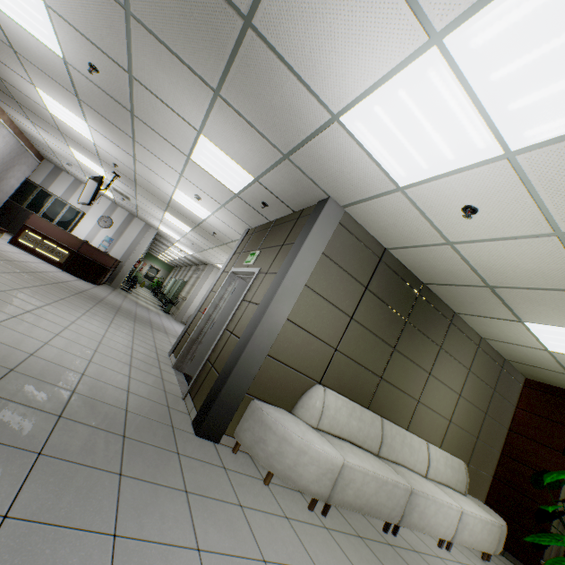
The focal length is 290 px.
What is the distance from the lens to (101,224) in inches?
504

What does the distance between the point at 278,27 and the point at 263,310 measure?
2.64 m

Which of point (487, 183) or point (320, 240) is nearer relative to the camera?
point (487, 183)

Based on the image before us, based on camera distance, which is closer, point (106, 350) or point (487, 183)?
point (487, 183)

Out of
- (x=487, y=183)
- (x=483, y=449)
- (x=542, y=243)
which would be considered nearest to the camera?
(x=487, y=183)

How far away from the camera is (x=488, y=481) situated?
5.78 m

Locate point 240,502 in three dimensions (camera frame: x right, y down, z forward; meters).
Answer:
(-0.35, 1.82, 2.39)

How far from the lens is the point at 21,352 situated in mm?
2820

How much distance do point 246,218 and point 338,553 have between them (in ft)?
17.5

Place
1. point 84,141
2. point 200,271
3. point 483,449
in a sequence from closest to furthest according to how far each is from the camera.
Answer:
point 483,449 < point 84,141 < point 200,271

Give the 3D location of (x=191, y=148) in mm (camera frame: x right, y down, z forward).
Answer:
(-1461, -2150, 4578)

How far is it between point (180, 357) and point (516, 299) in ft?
17.6

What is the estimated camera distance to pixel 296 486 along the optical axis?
9.34 ft

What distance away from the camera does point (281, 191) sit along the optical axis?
4325 millimetres

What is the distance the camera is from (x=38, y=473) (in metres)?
1.62

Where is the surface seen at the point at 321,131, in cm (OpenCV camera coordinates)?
(39, -152, 286)

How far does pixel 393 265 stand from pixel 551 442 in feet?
16.0

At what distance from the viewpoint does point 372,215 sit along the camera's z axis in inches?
146

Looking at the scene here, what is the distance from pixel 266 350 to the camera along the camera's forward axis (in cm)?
346

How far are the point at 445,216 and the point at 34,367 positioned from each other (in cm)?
432

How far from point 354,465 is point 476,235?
2.78 meters

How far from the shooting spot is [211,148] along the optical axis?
4.23 m

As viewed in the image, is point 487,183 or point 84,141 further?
point 84,141
